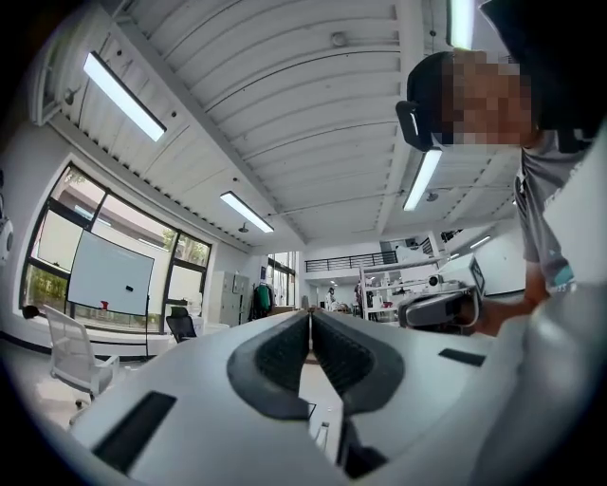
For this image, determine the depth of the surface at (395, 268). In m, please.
2.784 m
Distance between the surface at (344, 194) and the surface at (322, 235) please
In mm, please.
1685 mm
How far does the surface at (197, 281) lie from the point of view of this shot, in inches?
114.0 in
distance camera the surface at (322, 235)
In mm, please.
3856 mm
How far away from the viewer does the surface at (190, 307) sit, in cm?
210.6 cm
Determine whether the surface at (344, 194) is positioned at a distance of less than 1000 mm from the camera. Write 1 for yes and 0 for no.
0
